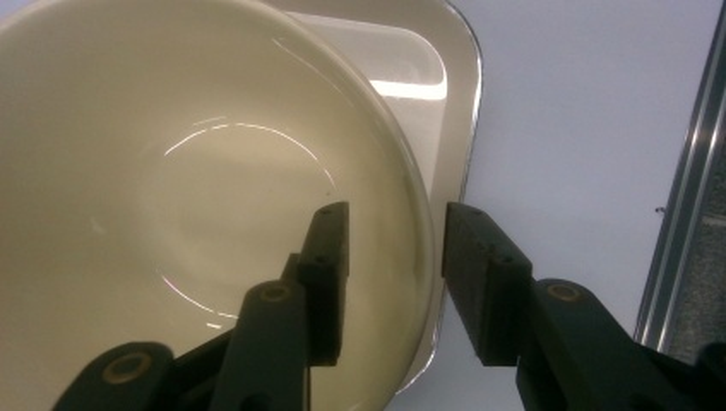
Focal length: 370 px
Question: Depth of the metal rail from the viewer (centimeters)? Leave out the unit. If it isn't there, say "N/A".
Answer: 15

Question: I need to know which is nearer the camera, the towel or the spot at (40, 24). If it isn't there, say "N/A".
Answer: N/A

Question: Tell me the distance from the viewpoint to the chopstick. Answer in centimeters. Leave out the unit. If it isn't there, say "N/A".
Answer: N/A

Question: Where along the depth axis is the spot at (492, 372), counting from the camera (centimeters)? Leave out the unit.
Answer: 16

Question: Locate a bowl and estimate the distance from the camera (centimeters). If it isn't there, say "N/A".
Answer: (196, 196), 16 cm

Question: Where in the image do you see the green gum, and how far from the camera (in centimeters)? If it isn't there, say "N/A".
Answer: N/A

